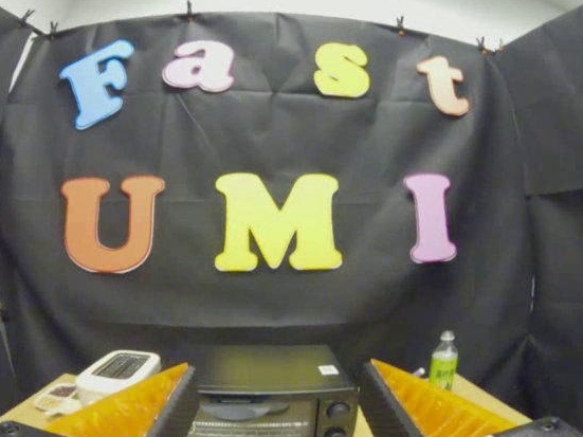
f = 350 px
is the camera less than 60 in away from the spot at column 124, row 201 Yes.
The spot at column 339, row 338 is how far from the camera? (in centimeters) 88.1 cm.
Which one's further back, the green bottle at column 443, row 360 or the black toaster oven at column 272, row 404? The green bottle.
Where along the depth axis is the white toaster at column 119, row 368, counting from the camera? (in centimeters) 54.5 cm.
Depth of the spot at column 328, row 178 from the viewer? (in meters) 1.025 m.
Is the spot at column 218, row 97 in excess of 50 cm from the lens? Yes.
